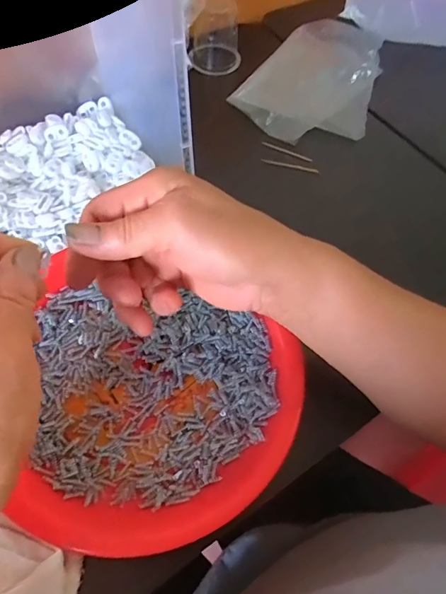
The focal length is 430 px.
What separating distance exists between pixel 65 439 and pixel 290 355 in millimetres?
167

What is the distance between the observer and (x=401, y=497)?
1.559 feet

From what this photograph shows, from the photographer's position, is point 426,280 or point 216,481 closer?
point 216,481

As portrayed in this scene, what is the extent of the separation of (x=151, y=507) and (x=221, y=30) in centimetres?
49.8

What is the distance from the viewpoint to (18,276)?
8.41 inches

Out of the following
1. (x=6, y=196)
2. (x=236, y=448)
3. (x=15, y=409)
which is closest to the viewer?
(x=15, y=409)

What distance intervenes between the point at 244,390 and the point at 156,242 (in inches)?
5.33

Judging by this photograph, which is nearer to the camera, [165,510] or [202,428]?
[165,510]

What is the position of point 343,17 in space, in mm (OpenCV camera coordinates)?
(152, -353, 540)

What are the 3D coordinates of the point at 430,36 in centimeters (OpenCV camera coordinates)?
(27.4, -34.6, 56.7)

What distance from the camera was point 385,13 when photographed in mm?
522

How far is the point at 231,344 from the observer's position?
32.7cm

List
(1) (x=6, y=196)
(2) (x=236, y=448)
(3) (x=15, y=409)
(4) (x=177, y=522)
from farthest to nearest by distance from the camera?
(1) (x=6, y=196) > (2) (x=236, y=448) > (4) (x=177, y=522) > (3) (x=15, y=409)

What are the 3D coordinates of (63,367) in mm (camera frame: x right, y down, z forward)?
(-117, 52, 313)

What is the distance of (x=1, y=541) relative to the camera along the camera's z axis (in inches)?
9.80

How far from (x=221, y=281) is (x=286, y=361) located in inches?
4.01

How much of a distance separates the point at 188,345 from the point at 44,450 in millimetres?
120

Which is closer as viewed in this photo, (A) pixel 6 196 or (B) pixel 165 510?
(B) pixel 165 510

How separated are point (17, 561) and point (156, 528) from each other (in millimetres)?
79

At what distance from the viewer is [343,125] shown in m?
0.474

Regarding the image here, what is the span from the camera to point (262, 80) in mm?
492

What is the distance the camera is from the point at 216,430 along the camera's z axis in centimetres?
29.9

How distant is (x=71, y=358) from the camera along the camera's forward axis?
316 millimetres
